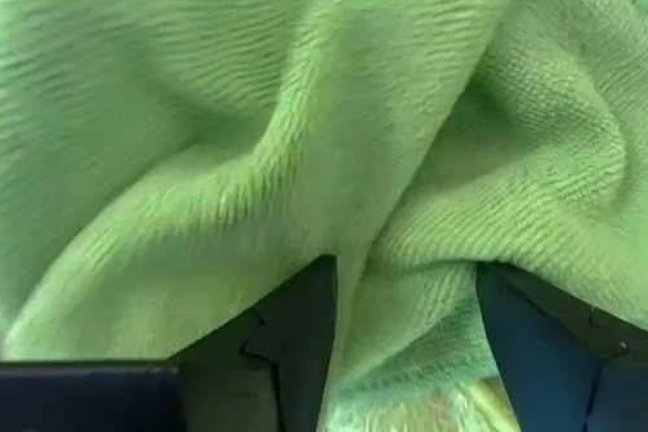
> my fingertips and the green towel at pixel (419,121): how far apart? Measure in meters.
0.040
